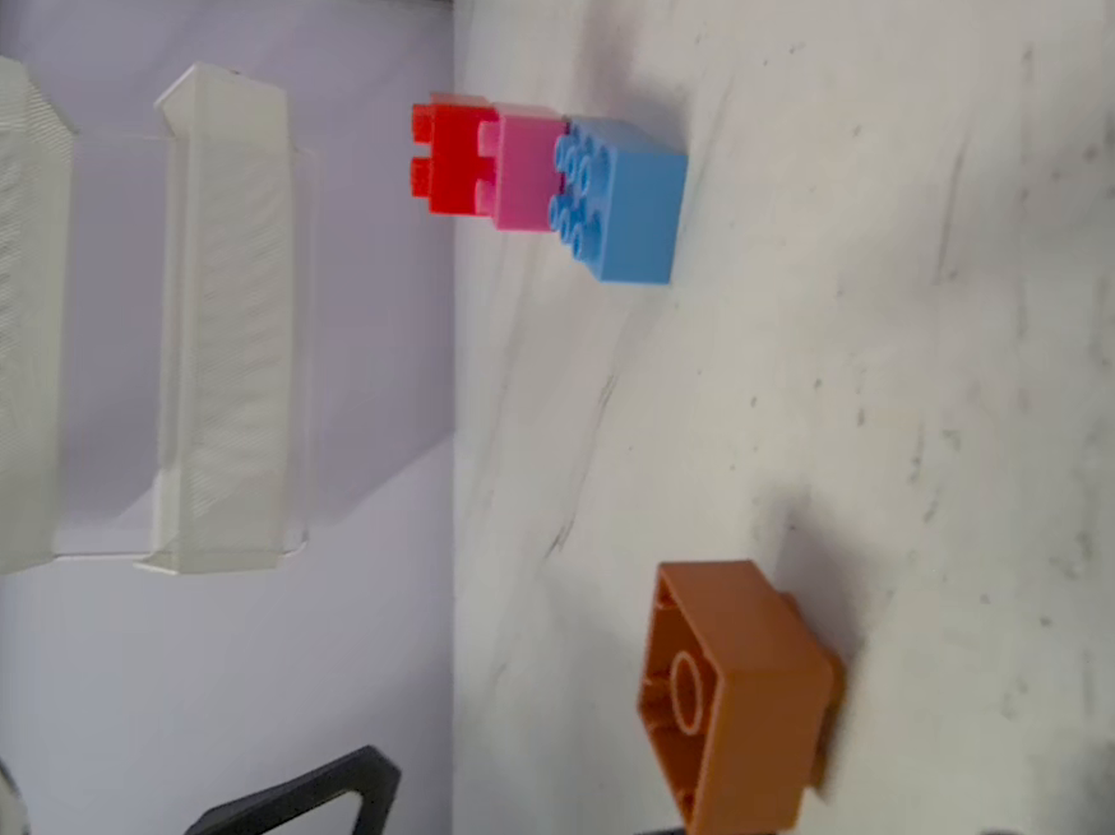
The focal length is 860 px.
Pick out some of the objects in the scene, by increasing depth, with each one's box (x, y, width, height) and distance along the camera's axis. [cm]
- blue toy brick: [549, 117, 139, 167], 21.4 cm
- pink toy brick: [476, 106, 90, 126], 25.1 cm
- red toy brick: [412, 94, 84, 121], 26.4 cm

